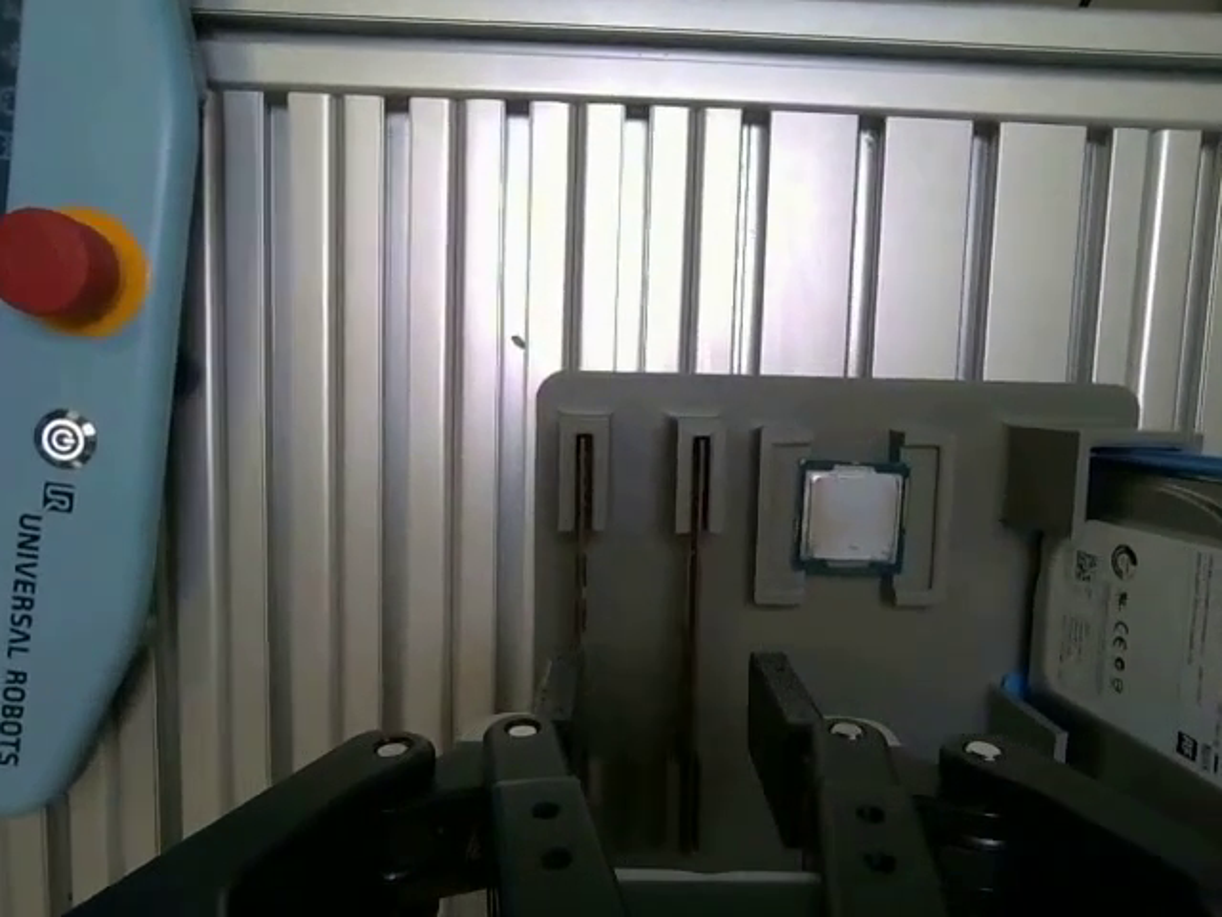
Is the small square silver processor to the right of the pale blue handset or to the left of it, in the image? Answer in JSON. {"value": "right"}
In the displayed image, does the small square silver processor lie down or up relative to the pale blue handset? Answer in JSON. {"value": "down"}
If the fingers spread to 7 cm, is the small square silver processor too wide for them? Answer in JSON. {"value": false}
